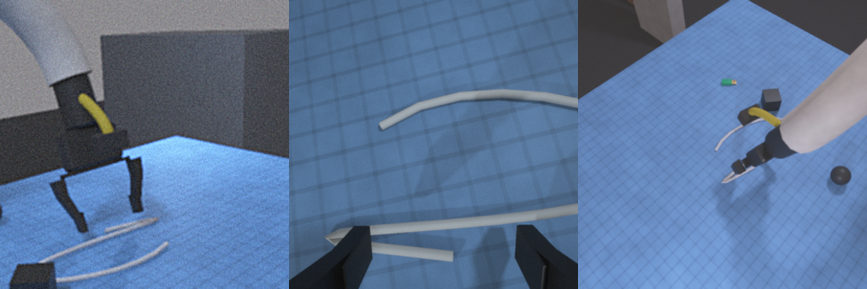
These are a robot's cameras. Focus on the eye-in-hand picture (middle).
How far away from the viewer does pixel (332, 45) sit in cm? Round it. Leave out the unit.

16

Roughly how far is pixel (332, 45) from pixel (437, 18) in the actual scene in cm? Round it. Leave out the unit.

9

From where this photo was taken, how far away is pixel (358, 157) in cm? Round it. Leave out the unit.

14

Roughly how far is pixel (339, 118) from pixel (347, 76) in the actual scene in cm? Round it. Leave out the unit.

4

Pixel (437, 18) vs pixel (397, 274): is the first one farther from the camera? (Y/N)

Y

Give an estimate of the distance between pixel (358, 157) and pixel (472, 287). (in cm) Round it. Leave out the unit.

11

